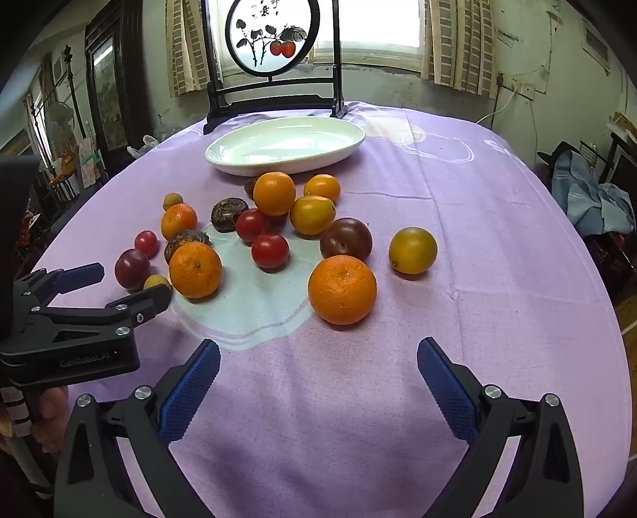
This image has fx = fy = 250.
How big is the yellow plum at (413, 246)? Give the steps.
Actual span: about 3.8 cm
Endpoints: (413, 226), (413, 275)
Span in pixels = 275 - 226 = 49 px
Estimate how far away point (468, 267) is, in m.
0.191
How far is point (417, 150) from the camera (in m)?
0.359
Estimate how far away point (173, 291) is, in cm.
18.8
